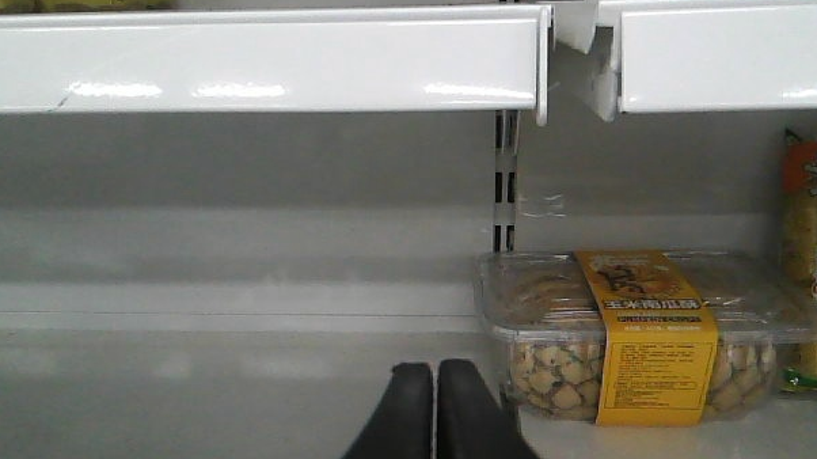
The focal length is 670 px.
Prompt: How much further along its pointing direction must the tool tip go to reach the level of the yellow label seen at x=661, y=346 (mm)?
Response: 293 mm

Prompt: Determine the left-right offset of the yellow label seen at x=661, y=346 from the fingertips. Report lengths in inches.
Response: right: 6.2 in

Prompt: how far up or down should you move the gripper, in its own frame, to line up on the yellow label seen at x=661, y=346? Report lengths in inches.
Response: down: 6.2 in

